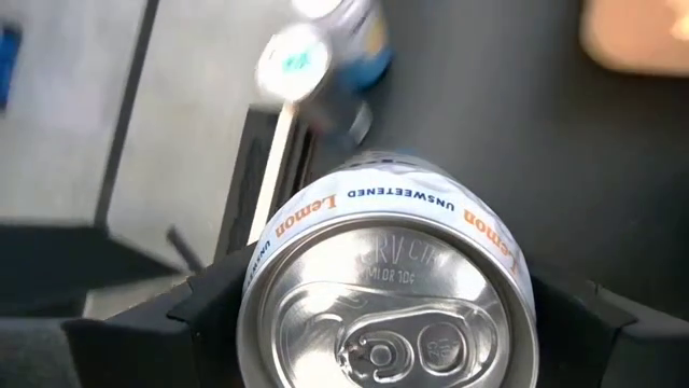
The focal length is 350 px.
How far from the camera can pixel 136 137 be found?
155.3cm

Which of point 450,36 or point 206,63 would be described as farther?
point 206,63

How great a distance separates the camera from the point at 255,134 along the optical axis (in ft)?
1.33

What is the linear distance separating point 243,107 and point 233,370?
4.690 ft

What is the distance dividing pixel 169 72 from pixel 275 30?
0.53m

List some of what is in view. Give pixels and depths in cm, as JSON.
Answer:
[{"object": "white lemon can", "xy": [385, 286], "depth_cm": 6.9}]

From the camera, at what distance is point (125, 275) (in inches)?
46.65

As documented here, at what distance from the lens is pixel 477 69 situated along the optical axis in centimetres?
33.8

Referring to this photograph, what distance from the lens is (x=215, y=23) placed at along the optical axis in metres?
1.50

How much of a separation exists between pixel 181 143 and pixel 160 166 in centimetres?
13.8

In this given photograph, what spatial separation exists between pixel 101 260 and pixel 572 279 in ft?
4.88

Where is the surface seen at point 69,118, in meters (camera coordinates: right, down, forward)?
(-1.380, -0.393, 1.707)

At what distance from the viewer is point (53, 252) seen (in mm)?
1146

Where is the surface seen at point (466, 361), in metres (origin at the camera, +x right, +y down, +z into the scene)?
(0.024, 0.033, 0.070)

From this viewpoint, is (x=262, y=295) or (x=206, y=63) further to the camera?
(x=206, y=63)

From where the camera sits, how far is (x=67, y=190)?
5.403ft

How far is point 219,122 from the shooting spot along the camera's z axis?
142.1 cm

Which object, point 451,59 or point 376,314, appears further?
point 451,59
